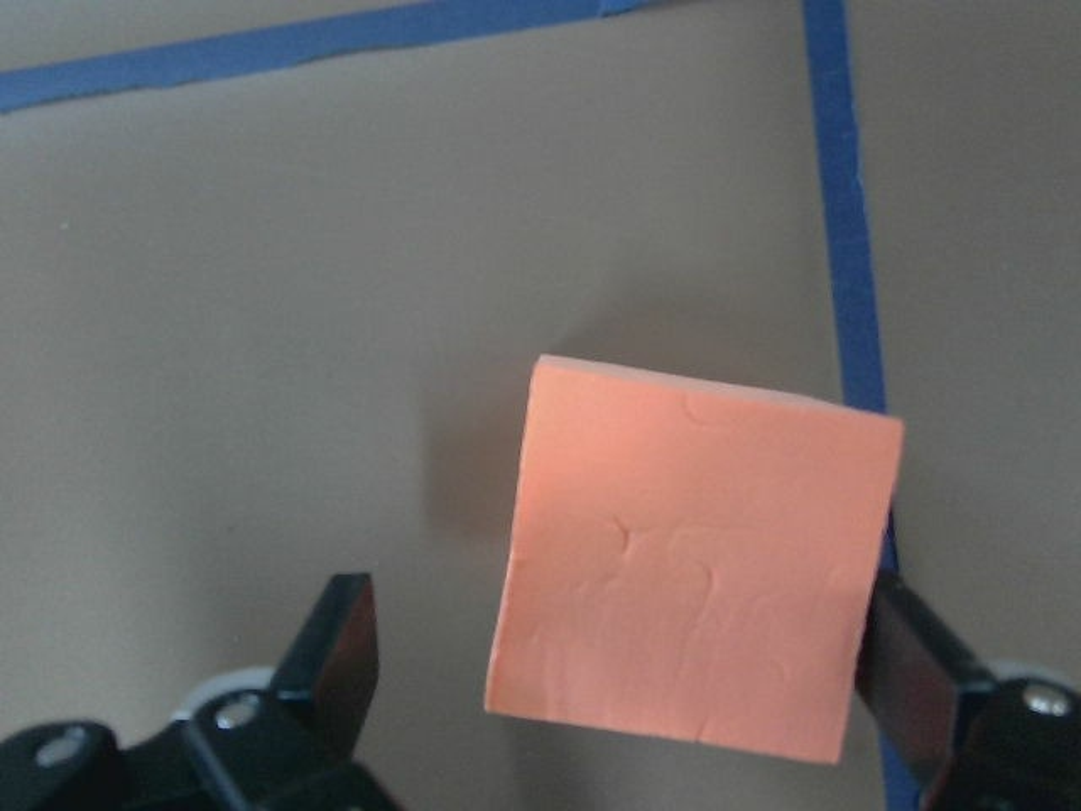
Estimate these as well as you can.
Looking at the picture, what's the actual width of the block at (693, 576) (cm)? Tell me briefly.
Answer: A gripper closing on the block at (693, 576) needs an opening of about 6.1 cm.
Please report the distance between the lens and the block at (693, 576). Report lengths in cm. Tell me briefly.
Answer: From the lens, the block at (693, 576) is about 13.1 cm away.
